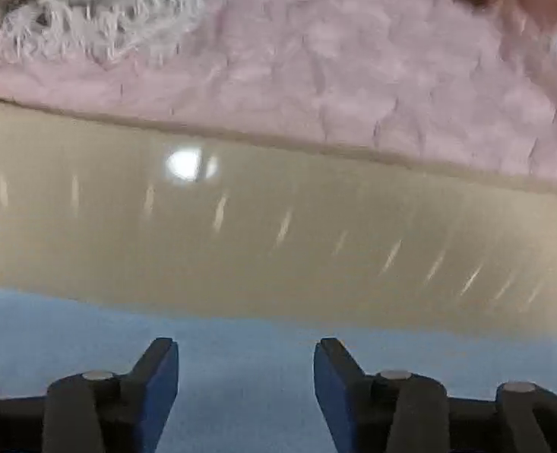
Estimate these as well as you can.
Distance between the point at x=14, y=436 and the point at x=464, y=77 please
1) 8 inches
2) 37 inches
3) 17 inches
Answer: 3
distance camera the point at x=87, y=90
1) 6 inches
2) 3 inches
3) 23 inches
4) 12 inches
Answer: 4
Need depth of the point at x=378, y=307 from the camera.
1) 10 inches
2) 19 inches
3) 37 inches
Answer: 1
